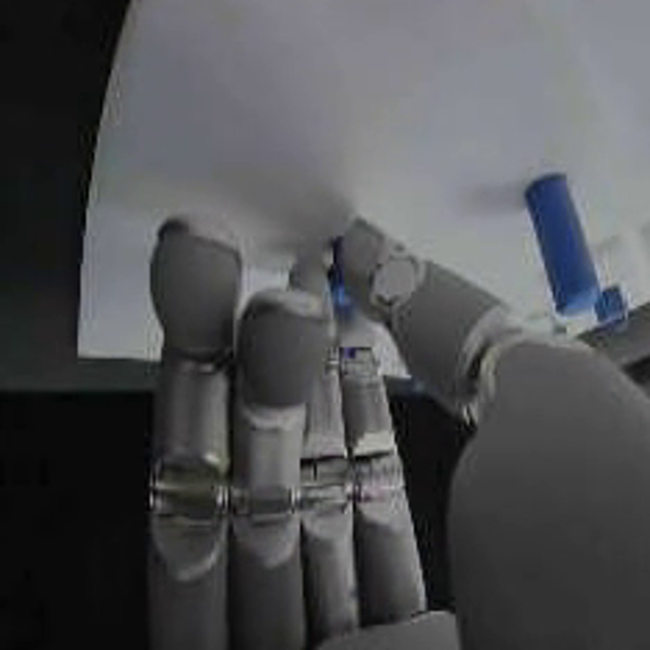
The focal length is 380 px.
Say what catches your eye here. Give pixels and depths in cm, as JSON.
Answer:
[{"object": "small blue peg", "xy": [562, 240], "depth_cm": 10.3}]

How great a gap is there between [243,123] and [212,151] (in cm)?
1.1

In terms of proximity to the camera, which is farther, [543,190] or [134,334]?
[134,334]

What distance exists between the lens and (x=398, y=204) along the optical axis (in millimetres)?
132

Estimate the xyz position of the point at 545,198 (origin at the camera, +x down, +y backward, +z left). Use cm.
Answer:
(-3.7, -10.9, -7.2)

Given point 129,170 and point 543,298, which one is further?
point 543,298

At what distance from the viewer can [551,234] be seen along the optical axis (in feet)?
0.347

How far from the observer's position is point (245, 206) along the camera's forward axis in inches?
4.72

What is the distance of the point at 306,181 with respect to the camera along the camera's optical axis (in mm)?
115

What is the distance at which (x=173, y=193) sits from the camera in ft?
0.357

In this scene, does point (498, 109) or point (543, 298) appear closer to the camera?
point (498, 109)

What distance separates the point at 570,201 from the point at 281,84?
0.314ft

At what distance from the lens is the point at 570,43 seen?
0.078 m

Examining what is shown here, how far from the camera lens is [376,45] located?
3.11 inches

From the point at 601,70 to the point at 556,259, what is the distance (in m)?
0.051

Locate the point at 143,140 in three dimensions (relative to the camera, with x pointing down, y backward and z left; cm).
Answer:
(-3.9, -9.1, 4.8)

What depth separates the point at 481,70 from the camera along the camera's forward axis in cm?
8.7

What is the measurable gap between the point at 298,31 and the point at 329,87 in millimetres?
15
